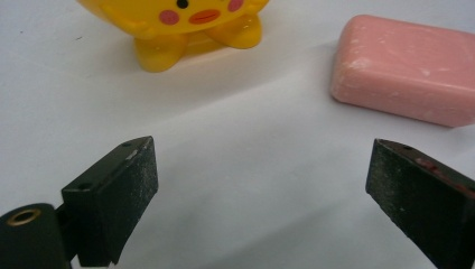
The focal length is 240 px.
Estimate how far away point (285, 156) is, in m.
0.129
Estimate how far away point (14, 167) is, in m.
0.127
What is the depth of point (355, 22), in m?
0.139
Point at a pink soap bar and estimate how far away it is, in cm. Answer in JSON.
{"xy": [404, 71], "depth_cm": 12.1}
